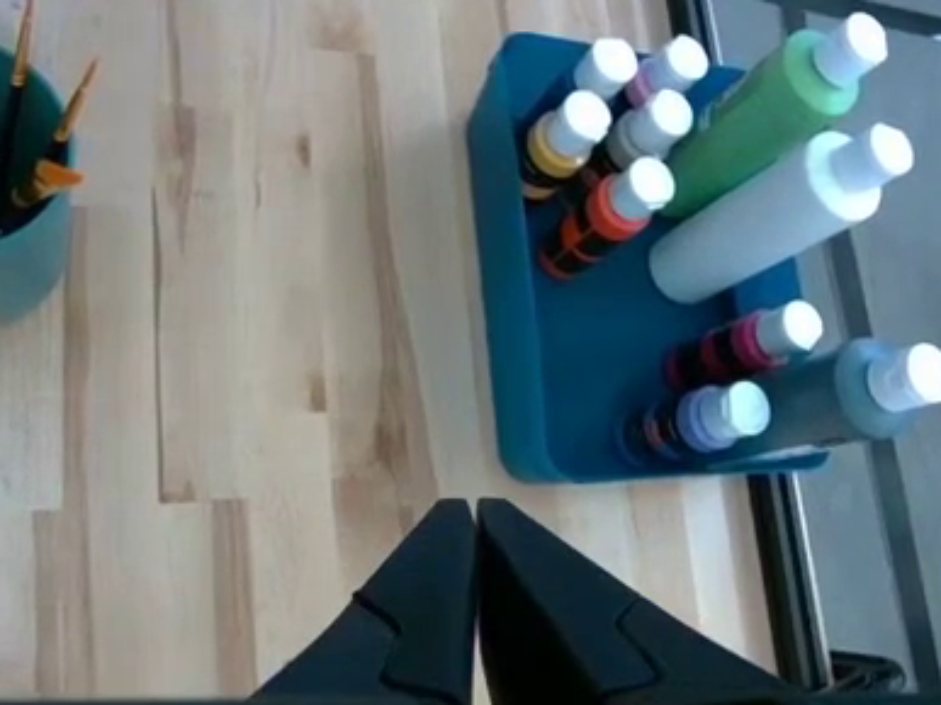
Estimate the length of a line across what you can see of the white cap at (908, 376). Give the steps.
Real size: about 2.7 cm
Edges: (900, 348), (917, 407)
Size in the image = sqrt((917 - 900)^2 + (407 - 348)^2) = 61 px
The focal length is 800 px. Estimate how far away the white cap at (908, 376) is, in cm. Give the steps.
Distance = focal length * real size / size in the image = 800 * 2.7 / 61 = 35.4 cm
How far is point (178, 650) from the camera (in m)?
0.377
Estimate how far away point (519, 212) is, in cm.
41.3
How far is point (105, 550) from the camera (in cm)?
37.6
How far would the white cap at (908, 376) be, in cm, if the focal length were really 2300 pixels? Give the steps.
Distance = focal length * real size / size in the image = 2300 * 2.7 / 61 = 101.8 cm
